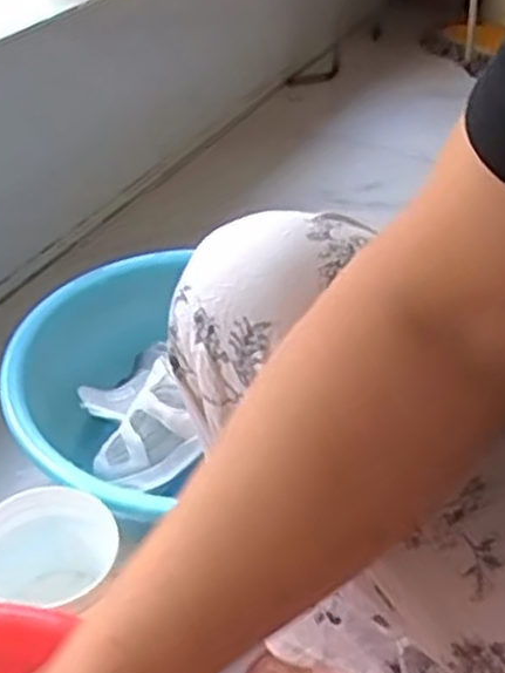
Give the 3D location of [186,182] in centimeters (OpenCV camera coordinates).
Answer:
(-10.8, -25.5, 139.8)

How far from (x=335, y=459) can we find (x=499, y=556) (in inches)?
4.47

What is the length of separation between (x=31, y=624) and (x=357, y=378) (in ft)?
1.20

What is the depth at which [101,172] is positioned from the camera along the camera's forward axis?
1.22 m

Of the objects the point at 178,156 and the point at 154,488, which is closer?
the point at 154,488

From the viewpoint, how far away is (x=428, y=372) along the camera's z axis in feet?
1.07

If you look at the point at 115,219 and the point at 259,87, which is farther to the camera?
the point at 259,87

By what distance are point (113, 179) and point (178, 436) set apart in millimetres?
645

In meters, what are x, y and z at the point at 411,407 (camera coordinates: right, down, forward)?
(0.059, 0.025, 0.328)

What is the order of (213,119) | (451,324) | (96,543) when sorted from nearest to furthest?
(451,324), (96,543), (213,119)

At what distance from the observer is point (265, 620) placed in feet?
1.10

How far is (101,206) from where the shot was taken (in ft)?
4.08

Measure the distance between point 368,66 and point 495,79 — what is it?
1.50 meters

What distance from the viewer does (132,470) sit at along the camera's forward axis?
75.8 cm

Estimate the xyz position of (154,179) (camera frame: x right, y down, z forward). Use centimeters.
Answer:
(-15.5, -24.6, 132.9)

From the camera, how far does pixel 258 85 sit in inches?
62.44

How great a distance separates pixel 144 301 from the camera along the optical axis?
37.21 inches

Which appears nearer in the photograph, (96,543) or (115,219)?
(96,543)

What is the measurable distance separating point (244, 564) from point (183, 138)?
114.1 cm

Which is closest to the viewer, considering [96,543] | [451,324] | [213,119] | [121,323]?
[451,324]

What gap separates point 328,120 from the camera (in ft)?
5.24

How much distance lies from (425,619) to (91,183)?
0.92 metres

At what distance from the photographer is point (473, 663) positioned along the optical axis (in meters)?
0.41
